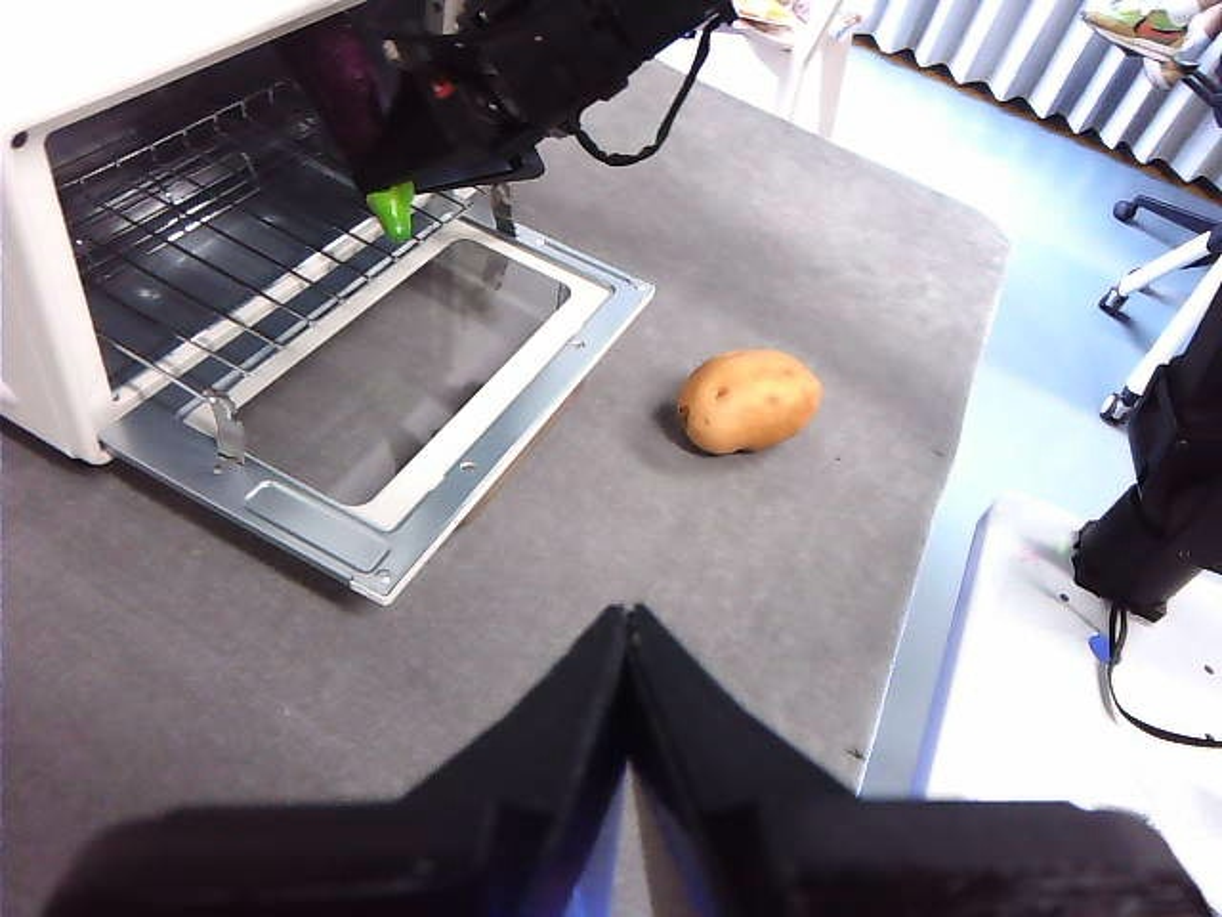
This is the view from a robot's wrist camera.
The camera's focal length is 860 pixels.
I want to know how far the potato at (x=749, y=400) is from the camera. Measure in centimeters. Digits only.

51.7

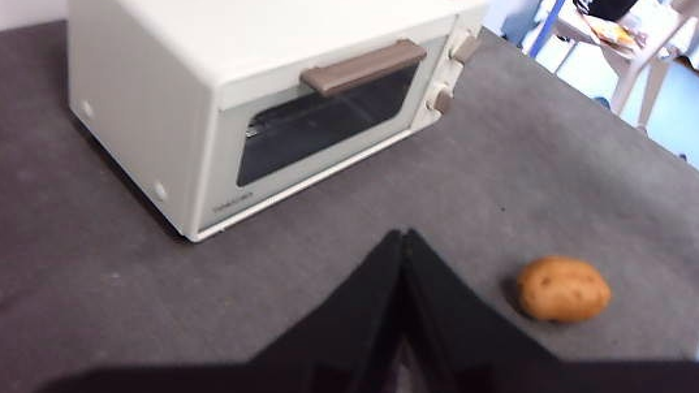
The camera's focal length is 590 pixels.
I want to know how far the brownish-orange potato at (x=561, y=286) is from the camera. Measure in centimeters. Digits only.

56.7

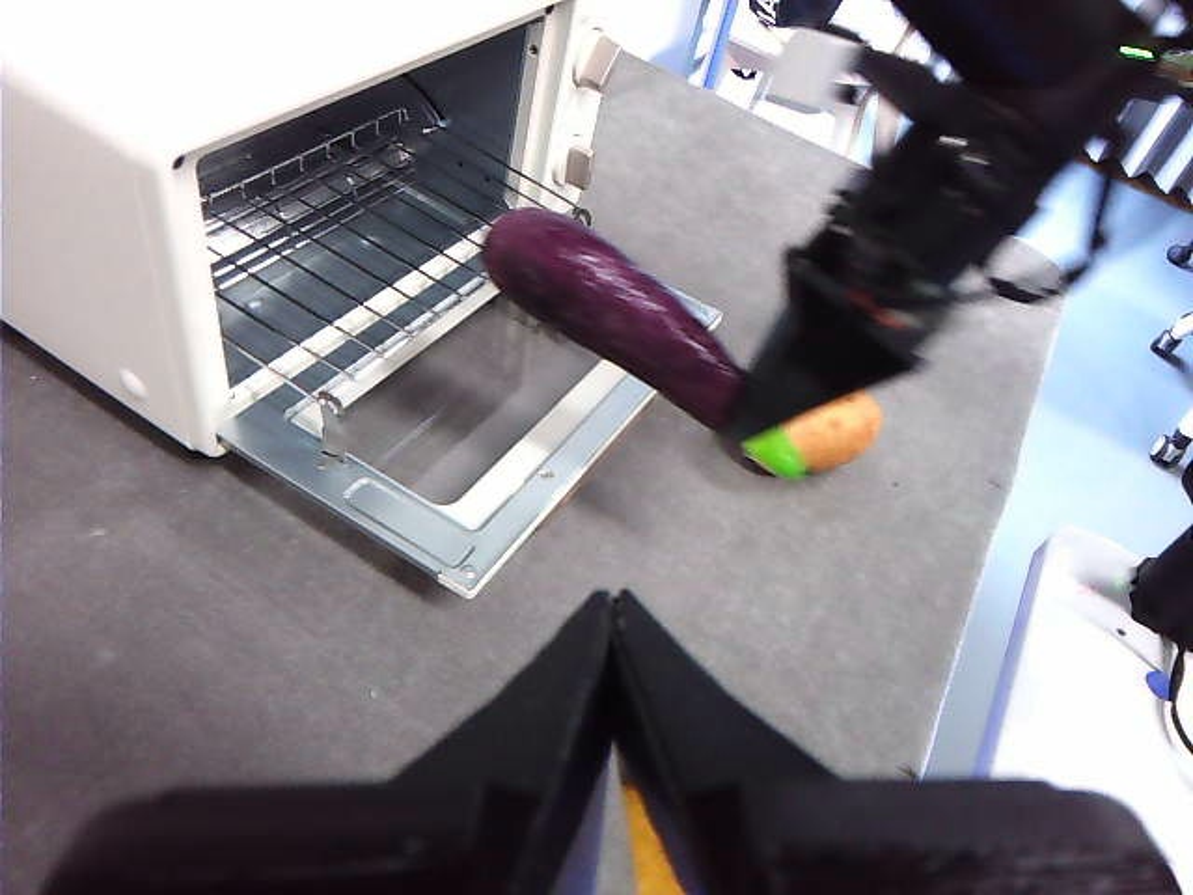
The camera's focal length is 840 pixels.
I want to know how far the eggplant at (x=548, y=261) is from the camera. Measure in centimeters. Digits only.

37.2

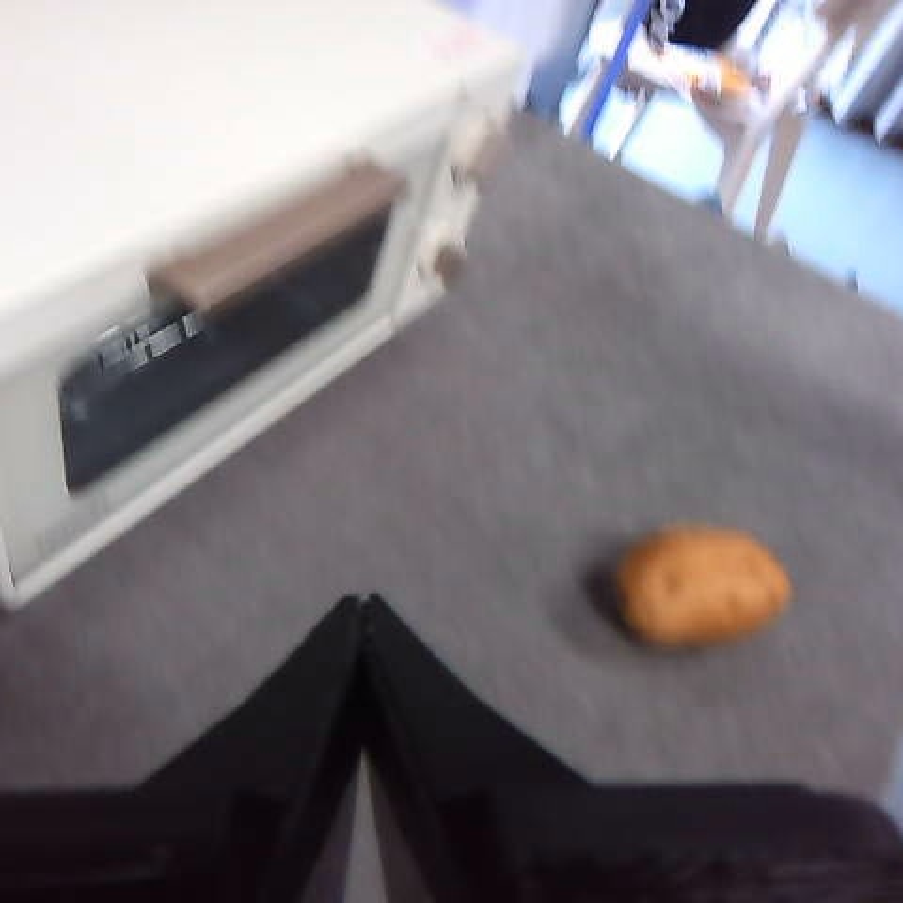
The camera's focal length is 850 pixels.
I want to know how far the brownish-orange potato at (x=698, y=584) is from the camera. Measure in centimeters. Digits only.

44.6

